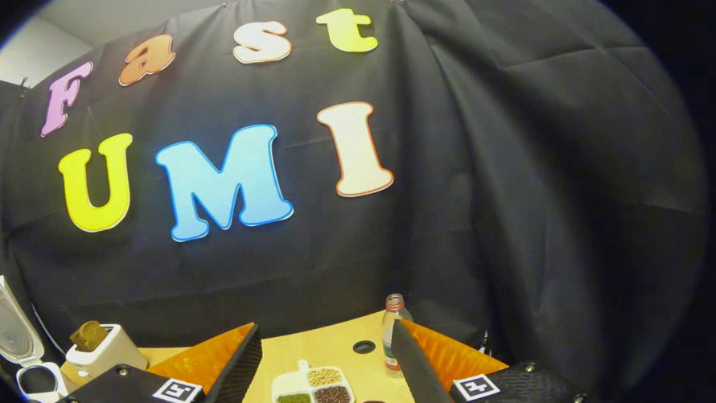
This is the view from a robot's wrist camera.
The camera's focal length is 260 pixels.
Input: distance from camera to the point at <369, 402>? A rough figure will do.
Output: approx. 32 centimeters
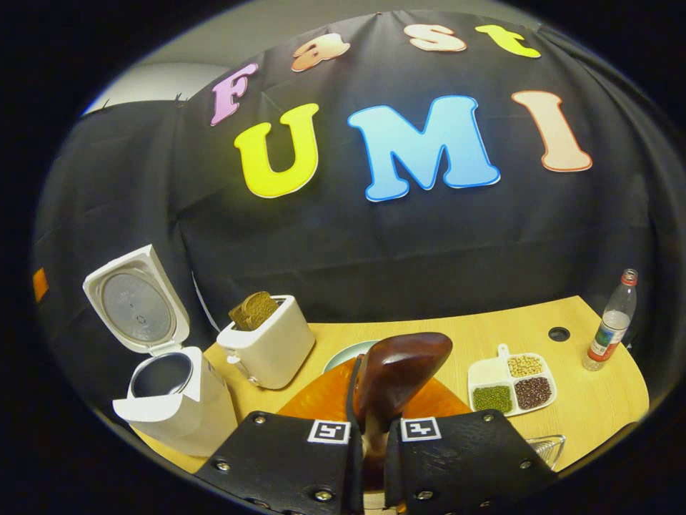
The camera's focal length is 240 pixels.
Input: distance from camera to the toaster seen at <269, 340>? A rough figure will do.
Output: approx. 40 centimeters
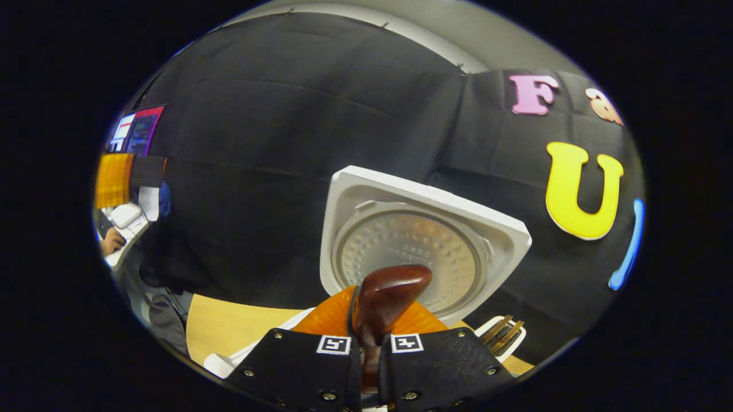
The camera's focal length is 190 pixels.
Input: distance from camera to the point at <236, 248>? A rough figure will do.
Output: approx. 62 centimeters
